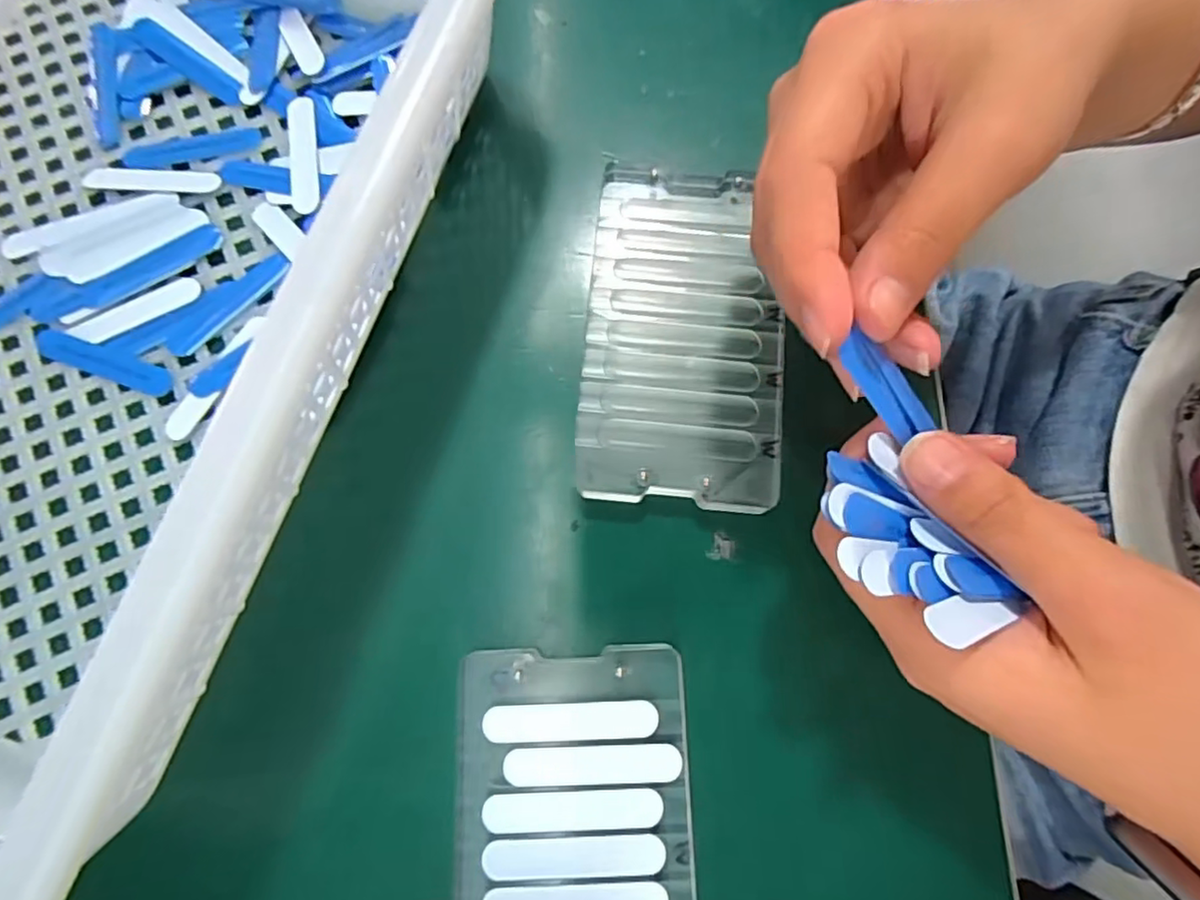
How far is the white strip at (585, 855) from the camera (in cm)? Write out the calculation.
Opposite edges: (481, 862), (666, 855)
True size ≈ 5.2 cm
Size in pixels = √((666 - 481)² + (862 - 855)²) = 185 px
Focal length ≈ 620 px
Distance from the camera = focal length × true size / size in pixels = 620 × 5.2 / 185 = 17.4 cm
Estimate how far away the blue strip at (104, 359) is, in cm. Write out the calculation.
Opposite edges: (37, 336), (172, 387)
True size ≈ 5.0 cm
Size in pixels = √((172 - 37)² + (387 - 336)²) = 144 px
Distance from the camera = focal length × true size / size in pixels = 620 × 5.0 / 144 = 21.5 cm
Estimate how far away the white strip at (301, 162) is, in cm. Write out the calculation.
Opposite edges: (300, 97), (306, 214)
True size ≈ 4.4 cm
Size in pixels = √((306 - 300)² + (214 - 97)²) = 117 px
Distance from the camera = focal length × true size / size in pixels = 620 × 4.4 / 117 = 23.3 cm
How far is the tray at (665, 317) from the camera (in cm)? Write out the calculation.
Opposite edges: (729, 172), (703, 510)
True size ≈ 11.9 cm
Size in pixels = √((729 - 703)² + (510 - 172)²) = 339 px
Distance from the camera = focal length × true size / size in pixels = 620 × 11.9 / 339 = 21.8 cm
